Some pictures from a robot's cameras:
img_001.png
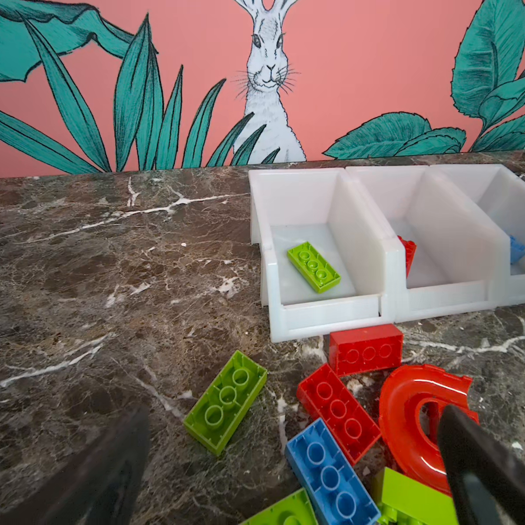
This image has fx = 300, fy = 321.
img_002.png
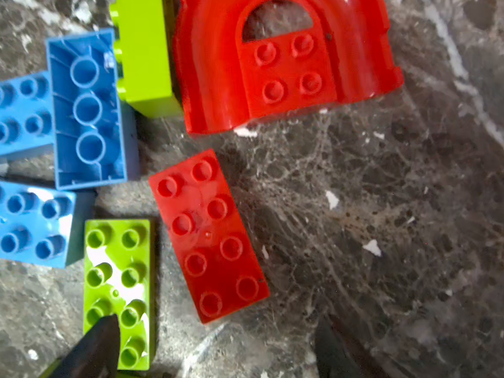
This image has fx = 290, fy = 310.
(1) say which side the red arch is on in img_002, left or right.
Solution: right
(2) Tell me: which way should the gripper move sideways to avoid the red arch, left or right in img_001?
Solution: left
